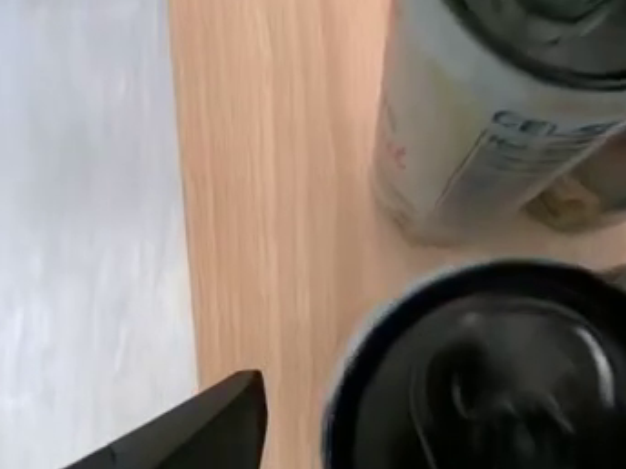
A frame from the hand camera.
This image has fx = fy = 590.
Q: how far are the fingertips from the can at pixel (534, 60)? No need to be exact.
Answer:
Roughly 2 in
